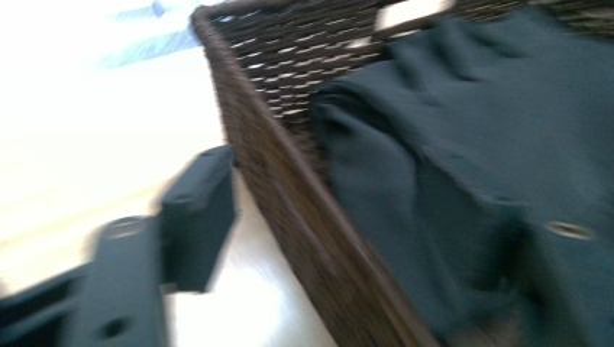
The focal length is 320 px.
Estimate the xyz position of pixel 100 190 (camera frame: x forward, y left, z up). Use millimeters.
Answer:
(259, 171, -14)

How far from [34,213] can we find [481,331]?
0.333 metres

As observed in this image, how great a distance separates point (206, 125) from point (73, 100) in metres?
0.142

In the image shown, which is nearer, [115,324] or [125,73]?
[115,324]

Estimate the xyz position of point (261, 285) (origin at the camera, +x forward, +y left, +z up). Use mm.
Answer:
(221, 32, -79)

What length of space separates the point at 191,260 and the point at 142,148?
0.813 ft

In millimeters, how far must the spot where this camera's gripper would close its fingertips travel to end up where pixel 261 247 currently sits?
143

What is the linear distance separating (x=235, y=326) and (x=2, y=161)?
0.252 meters

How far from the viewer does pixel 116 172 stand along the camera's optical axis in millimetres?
268

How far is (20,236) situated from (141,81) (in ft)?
0.594

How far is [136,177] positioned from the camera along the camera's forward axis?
0.267 m

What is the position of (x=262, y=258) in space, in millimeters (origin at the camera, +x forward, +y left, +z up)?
(232, 33, -62)

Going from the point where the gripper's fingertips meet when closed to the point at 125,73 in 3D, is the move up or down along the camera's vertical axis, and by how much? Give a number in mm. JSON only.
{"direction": "up", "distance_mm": 112}

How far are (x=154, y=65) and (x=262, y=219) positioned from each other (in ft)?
0.757

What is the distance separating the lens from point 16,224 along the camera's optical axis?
0.781ft

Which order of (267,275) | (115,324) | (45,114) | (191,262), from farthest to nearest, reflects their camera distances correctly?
(45,114), (267,275), (191,262), (115,324)

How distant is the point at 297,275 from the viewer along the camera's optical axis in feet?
0.707

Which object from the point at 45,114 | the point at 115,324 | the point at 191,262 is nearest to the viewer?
the point at 115,324

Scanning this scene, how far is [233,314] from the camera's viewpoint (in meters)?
0.210

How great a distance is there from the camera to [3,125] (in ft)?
0.961

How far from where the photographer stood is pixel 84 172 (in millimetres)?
267

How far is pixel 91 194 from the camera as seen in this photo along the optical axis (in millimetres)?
256

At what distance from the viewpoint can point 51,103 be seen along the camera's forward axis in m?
0.311

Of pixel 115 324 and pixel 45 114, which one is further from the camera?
pixel 45 114

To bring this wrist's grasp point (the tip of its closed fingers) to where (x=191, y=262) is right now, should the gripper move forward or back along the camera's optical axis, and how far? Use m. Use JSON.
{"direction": "back", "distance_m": 0.038}

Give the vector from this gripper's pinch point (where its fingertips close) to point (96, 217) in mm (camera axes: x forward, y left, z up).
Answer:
(133, 175, -32)
